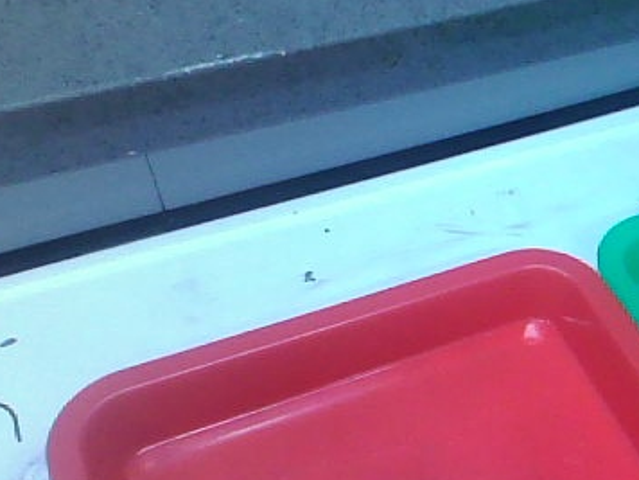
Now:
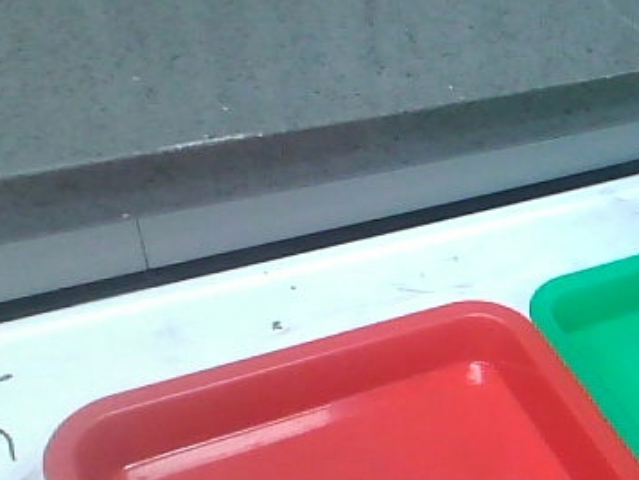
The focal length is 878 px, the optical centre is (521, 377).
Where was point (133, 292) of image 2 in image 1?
[149, 236]
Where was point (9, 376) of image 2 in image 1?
[13, 341]
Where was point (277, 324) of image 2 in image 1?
[309, 275]
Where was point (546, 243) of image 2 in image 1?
[614, 170]
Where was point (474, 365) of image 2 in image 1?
[532, 324]
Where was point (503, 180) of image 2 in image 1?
[564, 95]
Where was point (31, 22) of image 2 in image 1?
out of view
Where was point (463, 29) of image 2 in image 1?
out of view
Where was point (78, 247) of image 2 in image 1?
[82, 188]
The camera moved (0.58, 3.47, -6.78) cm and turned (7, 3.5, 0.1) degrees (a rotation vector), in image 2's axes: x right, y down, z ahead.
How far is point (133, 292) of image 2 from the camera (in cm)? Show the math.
Match in image 1: (149, 236)
Lens distortion: small
With the camera's turn undone = (149, 236) rotated by (-7, -3.5, -0.1) degrees = (89, 343)
Disparity in y = 343 - 292 = 51 px
Pixels from centre = 343 - 377 = -34 px
Depth = (focal length * move down - pixels from centre * move ahead) / disparity = (878 * 3.47 - (-34) * (-6.78)) / 51 = (3046.66 - 230.52) / 51 = 2816.14 / 51 = 55.2 cm
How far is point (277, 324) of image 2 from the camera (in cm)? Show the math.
Match in image 1: (309, 275)
Lens distortion: small
With the camera's turn undone = (309, 275) rotated by (-7, -3.5, -0.1) degrees = (253, 382)
Disparity in y = 382 - 324 = 58 px
Pixels from centre = 382 - 377 = 5 px
Depth = (focal length * move down - pixels from centre * move ahead) / disparity = (878 * 3.47 - 5 * (-6.78)) / 58 = (3046.66 - (-33.9)) / 58 = 3080.56 / 58 = 53.1 cm
